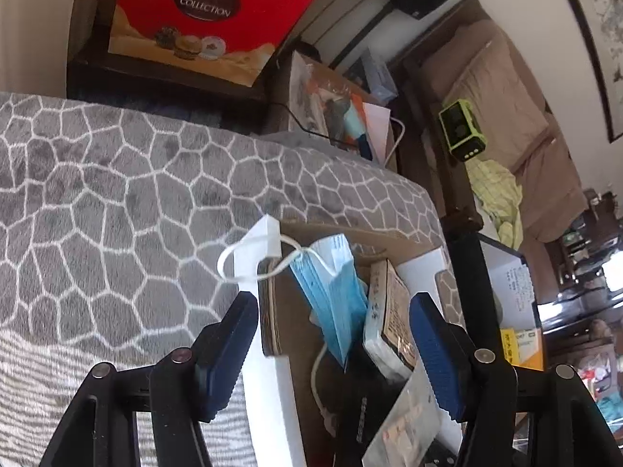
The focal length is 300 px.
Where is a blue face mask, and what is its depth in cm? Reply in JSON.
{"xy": [337, 299], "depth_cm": 17.7}
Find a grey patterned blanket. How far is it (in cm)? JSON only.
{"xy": [96, 219], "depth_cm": 15.1}
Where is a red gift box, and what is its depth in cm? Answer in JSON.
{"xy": [194, 6], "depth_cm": 34.5}
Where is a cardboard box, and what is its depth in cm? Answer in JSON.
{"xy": [289, 439], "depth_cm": 11.6}
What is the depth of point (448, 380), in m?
0.072
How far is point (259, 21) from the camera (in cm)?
41.2
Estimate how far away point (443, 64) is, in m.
0.841
